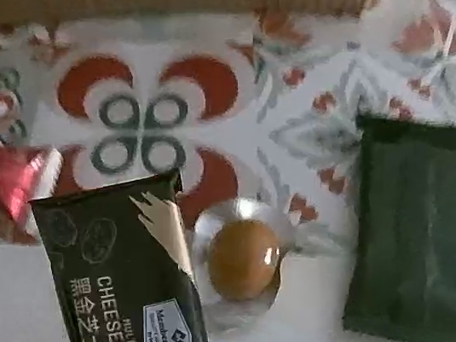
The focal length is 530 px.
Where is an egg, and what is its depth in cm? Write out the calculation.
Location: (245, 253)
Opposite edges: (243, 220), (243, 300)
Apparent span = 300 - 220 = 80 px
Real span: about 2.7 cm
Depth = focal length * real span / apparent span = 530 * 2.7 / 80 = 17.9 cm
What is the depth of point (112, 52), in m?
0.22
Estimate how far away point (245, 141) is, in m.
0.20
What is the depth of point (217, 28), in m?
0.22
